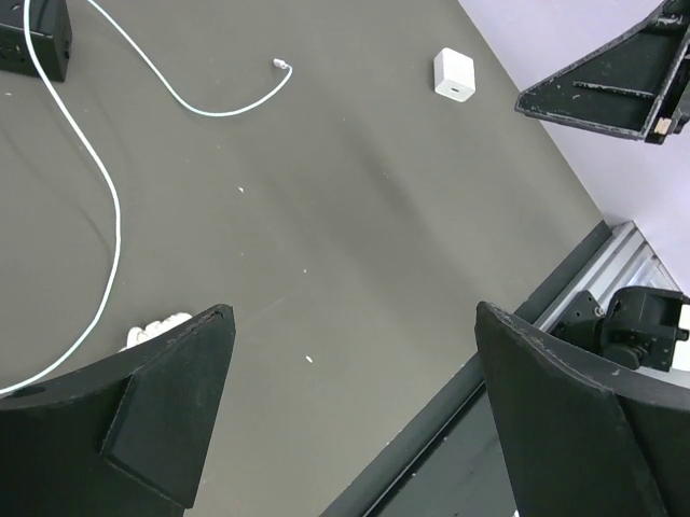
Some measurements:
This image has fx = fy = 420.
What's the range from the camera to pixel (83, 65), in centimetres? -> around 40.5 centimetres
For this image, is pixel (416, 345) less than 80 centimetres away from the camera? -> yes
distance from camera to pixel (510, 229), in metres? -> around 0.596 metres
